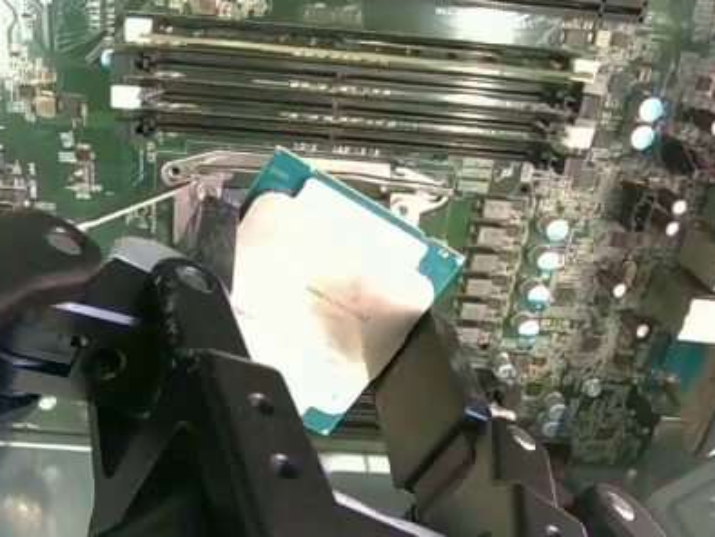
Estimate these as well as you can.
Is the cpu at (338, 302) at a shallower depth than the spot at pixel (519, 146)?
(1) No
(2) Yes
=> (2) Yes
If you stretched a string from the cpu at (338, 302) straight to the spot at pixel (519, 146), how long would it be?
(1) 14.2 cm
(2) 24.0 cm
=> (1) 14.2 cm
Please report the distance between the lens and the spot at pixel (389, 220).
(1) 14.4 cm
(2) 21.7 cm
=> (1) 14.4 cm
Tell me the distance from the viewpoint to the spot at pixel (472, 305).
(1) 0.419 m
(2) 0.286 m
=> (2) 0.286 m
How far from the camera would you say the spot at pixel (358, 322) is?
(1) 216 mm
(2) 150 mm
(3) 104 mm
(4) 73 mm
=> (2) 150 mm
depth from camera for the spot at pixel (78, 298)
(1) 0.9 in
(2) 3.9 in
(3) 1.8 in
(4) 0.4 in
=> (2) 3.9 in
